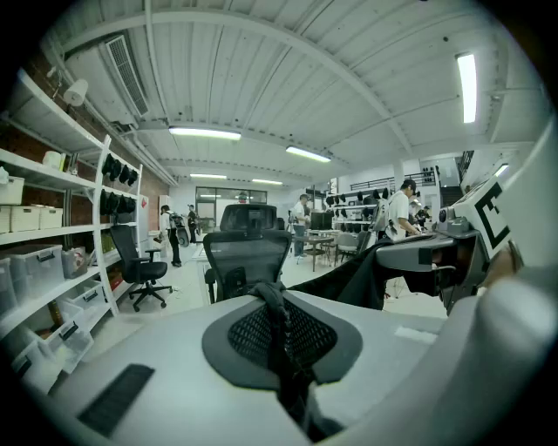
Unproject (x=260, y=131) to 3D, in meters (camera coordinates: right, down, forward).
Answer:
(-0.375, -1.974, 2.475)

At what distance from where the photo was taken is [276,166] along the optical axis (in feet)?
14.743

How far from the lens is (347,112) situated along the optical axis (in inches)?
67.80

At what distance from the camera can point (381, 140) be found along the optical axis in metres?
2.269

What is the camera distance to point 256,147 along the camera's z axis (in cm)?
315.0

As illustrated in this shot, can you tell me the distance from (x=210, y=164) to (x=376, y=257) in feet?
15.819

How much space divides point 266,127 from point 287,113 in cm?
56.7

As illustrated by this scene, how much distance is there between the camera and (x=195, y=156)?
131.27 inches

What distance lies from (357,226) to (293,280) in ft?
7.981

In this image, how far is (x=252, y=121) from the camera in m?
2.129

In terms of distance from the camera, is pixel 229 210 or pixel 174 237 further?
pixel 174 237

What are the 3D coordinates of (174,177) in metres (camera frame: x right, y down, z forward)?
(-4.039, -1.855, 4.271)

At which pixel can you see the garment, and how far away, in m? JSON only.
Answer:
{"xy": [361, 280], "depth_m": 0.158}

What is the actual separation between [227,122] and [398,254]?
3.000 m

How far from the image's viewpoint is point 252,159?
3.882 meters

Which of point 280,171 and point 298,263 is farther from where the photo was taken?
point 280,171

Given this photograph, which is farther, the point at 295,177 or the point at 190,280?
the point at 295,177

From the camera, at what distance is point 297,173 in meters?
5.160

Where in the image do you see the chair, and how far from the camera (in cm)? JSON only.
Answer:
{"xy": [246, 260], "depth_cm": 77.5}
